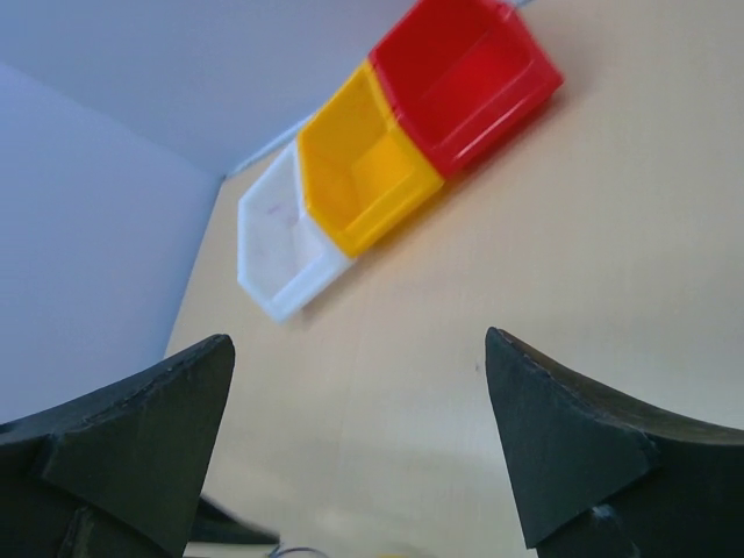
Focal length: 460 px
Query: Is the white bin @ x=291, y=260 positioned less than 200 millimetres from the arm's fingertips? Answer yes or no.
Result: No
Query: What's the z-distance of the red bin @ x=460, y=66 from the camera?
Result: 495 millimetres
Query: To center the gripper on the red bin @ x=460, y=66, go left or right?
Result: Right
Query: Tell me the along-axis distance from the gripper's tips to the yellow bin @ x=367, y=177.
Result: 360 millimetres
